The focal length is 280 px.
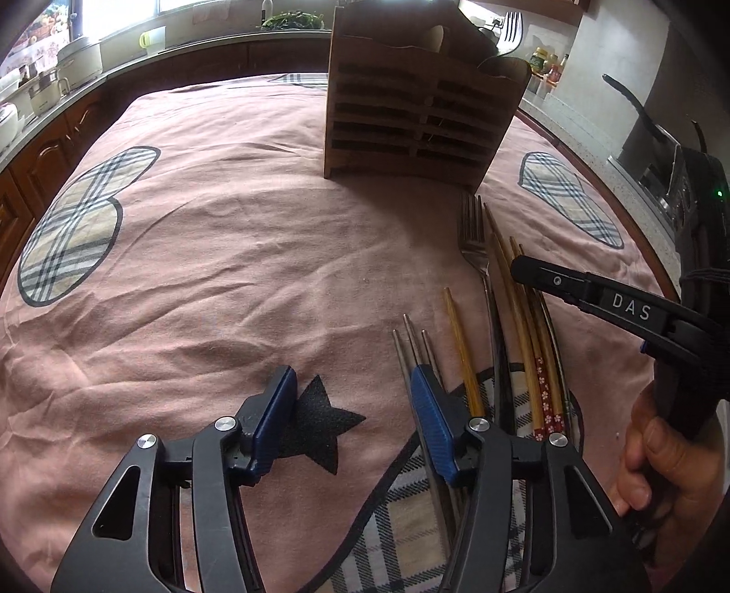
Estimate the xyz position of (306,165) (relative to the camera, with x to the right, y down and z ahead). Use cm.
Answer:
(-3.7, -11.1, 21.3)

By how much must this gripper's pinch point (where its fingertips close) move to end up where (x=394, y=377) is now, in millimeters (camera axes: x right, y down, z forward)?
(21, 2, -2)

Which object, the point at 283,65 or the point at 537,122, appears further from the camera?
the point at 283,65

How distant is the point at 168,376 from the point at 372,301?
111 mm

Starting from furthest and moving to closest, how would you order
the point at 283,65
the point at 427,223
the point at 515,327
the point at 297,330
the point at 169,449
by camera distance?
the point at 283,65 → the point at 427,223 → the point at 515,327 → the point at 297,330 → the point at 169,449

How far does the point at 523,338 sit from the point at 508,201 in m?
0.15

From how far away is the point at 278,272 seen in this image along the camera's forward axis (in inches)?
5.93

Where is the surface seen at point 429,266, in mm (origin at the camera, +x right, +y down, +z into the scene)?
(48, -20, 170)

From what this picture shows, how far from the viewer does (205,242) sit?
155 mm

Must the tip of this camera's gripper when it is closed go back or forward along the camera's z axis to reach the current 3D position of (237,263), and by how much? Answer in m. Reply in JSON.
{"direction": "forward", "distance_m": 0.019}

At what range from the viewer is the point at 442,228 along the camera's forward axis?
0.19 meters

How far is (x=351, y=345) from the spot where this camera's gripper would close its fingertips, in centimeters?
1.3

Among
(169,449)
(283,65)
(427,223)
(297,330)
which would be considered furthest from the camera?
(283,65)

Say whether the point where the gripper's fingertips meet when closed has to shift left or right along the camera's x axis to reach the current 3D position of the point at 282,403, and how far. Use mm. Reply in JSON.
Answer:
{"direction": "left", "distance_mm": 25}

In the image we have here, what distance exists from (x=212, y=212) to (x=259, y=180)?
0.05m

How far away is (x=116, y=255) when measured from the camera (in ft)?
0.46

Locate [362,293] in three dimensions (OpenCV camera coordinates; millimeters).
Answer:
(6, -3, 152)

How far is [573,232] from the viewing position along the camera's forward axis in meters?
0.23

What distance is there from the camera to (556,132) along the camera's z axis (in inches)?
15.52

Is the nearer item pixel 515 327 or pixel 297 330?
pixel 297 330

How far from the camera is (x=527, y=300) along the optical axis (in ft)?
0.54

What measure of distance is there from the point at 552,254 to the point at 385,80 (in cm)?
19.6

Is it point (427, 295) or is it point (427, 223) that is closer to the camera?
point (427, 295)

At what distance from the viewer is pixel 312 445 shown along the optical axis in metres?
0.11

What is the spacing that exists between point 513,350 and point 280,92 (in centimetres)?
42.8

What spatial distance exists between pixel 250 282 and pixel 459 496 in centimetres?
15.2

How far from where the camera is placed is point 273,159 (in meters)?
0.21
